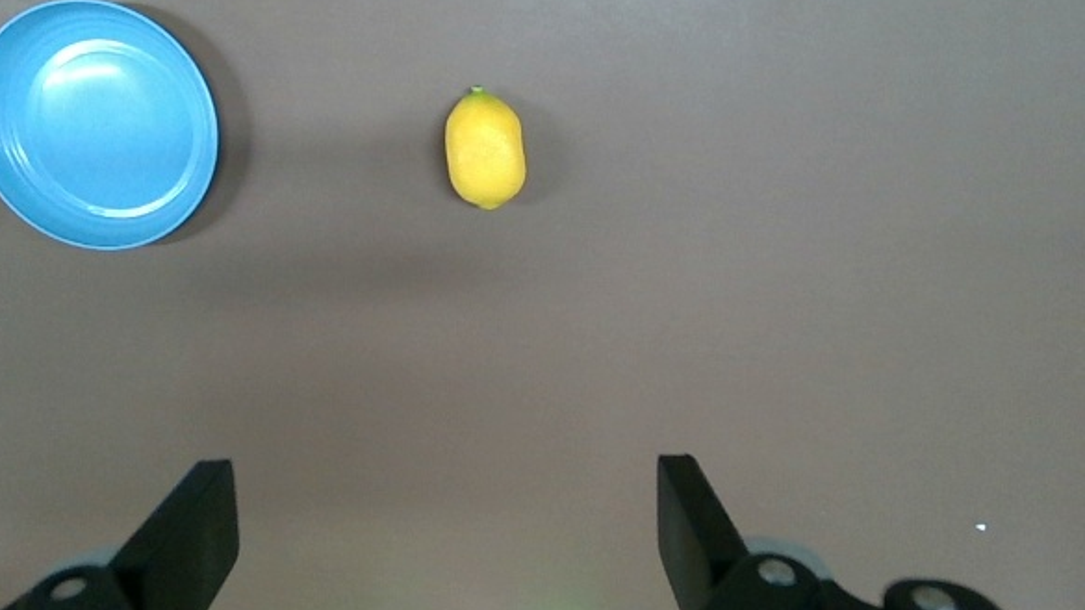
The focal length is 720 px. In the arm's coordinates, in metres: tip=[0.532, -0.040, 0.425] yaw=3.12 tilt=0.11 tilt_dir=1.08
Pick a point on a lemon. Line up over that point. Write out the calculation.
Lemon: at (485, 149)
Spot straight below the gripper: (500, 179)
Error right in the picture ≈ -0.010 m
Error up in the picture ≈ 0.023 m
Picture right, in the arm's axes = (cos(yaw), sin(yaw)) = (cos(3.12), sin(3.12)) = (-1.000, 0.022)
Picture up, in the arm's axes = (-sin(yaw), cos(yaw)) = (-0.022, -1.000)
Move = error right × picture right + error up × picture up = -0.010 × (-1.000, 0.022) + 0.023 × (-0.022, -1.000) = (0.009, -0.023) m
New position = tip + move = (0.532, -0.040) + (0.009, -0.023) = (0.541, -0.063) m
Length of the move = √(0.009² + (-0.023)²) = 0.025 m
Lined up to begin with (within 0.02 m)? 0.025 ≥ 0.02, so no
